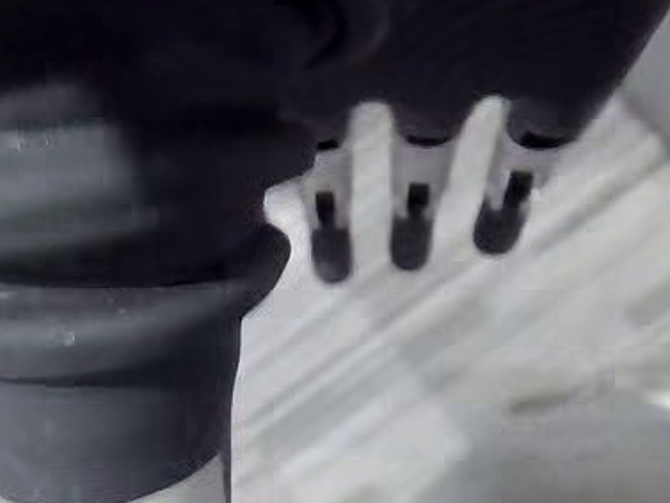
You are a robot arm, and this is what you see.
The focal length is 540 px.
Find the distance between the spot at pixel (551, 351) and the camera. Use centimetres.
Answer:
Around 54.2 centimeters.
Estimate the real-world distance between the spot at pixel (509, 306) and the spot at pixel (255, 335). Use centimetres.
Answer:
Around 29.8 centimeters.
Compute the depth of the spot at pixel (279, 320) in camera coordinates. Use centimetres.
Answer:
Around 64.7 centimeters.
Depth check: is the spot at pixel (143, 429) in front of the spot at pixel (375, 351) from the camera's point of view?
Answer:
Yes.
